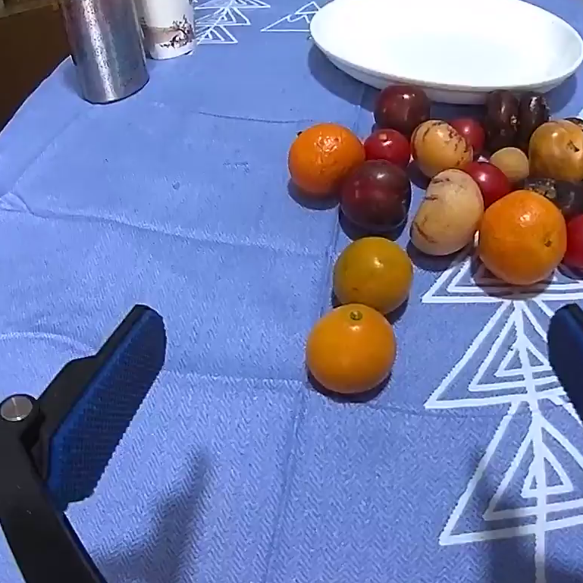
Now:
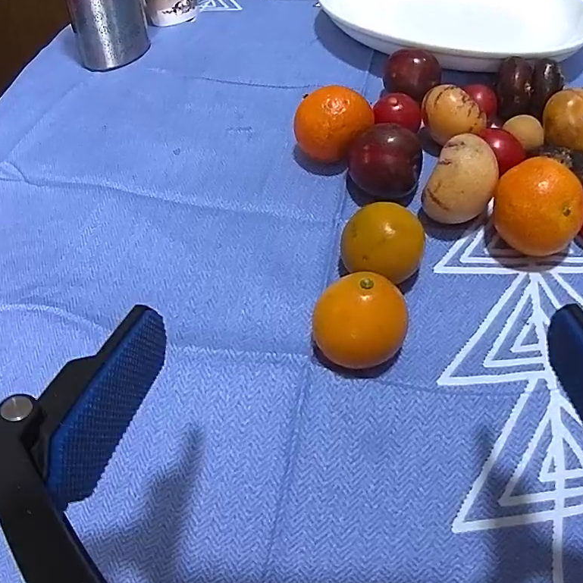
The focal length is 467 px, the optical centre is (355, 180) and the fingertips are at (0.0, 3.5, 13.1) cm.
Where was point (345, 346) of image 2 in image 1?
[337, 372]
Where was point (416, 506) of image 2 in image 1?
[405, 521]
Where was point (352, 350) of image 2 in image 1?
[343, 376]
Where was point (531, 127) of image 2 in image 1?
[516, 160]
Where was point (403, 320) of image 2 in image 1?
[392, 348]
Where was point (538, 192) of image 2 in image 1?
[520, 225]
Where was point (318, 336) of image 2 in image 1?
[312, 364]
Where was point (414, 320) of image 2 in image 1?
[403, 348]
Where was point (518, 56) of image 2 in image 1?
[505, 89]
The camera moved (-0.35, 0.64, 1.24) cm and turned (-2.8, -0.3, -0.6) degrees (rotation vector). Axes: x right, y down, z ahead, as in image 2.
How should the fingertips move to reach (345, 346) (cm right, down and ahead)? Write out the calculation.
Match in image 1: (337, 372)
Lens distortion: too large to triangulate
Depth by eye ≈ 16.4 cm
Right of the camera ≈ -0.4 cm
Down from the camera ≈ 6.1 cm
Offset = (right, down, depth) - fingertips = (-0.4, 6.1, 16.4) - (0.0, 3.5, 13.1) = (-0.4, 2.6, 3.3) cm
Between the fingers? no
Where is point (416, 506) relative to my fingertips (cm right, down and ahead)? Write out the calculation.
Match in image 1: (405, 521)
Lens distortion: too large to triangulate
Depth by eye ≈ 13.7 cm
Right of the camera ≈ 2.2 cm
Down from the camera ≈ 11.7 cm
Offset = (right, down, depth) - fingertips = (2.2, 11.7, 13.7) - (0.0, 3.5, 13.1) = (2.2, 8.2, 0.6) cm
Between the fingers? no
